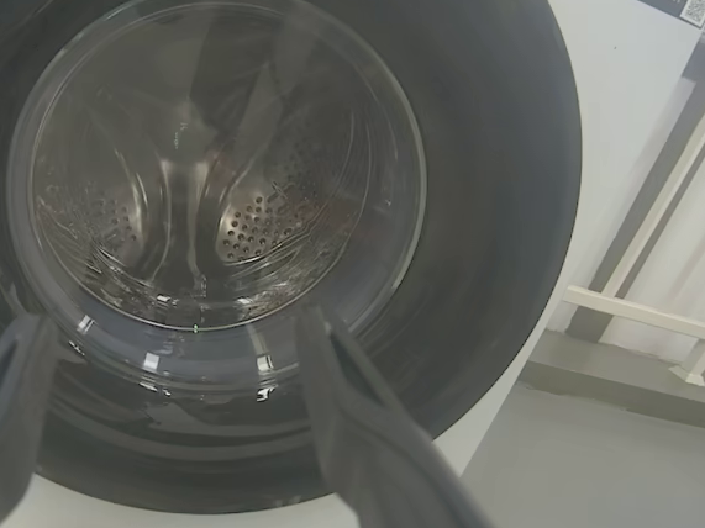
Could you tell me how far apart pixel (516, 421) and pixel (437, 37) really are, in centimetres?
116.4 centimeters.
How far are pixel (375, 516) and pixel (495, 441) from each other, in centimetres?
128.7 centimeters.
Depth difference? pixel (516, 421) vs. pixel (437, 37). Measure in centimetres.
102.5 centimeters.
